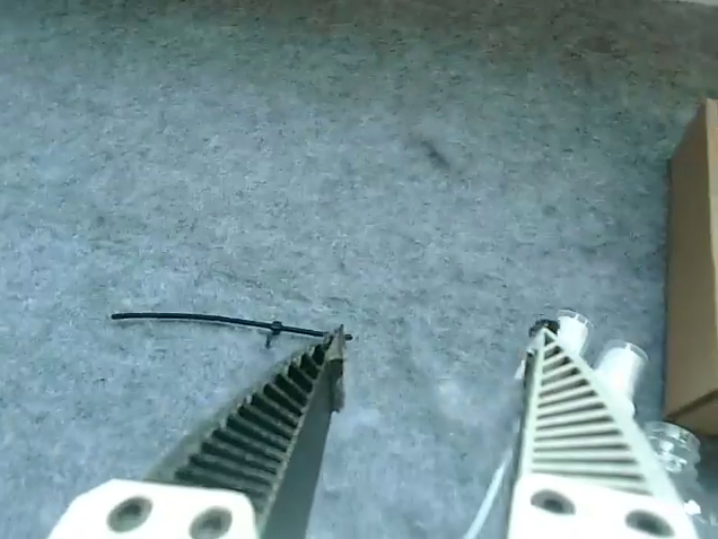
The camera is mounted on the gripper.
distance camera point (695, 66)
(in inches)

The depth is 12.4 inches.

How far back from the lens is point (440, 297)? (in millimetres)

Roughly 237 millimetres from the viewpoint.

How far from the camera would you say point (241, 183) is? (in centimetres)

About 27.4 centimetres from the camera.

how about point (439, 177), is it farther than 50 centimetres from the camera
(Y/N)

N

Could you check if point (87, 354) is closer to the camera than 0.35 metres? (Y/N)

Y

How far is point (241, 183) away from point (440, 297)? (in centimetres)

Around 12.3 centimetres.

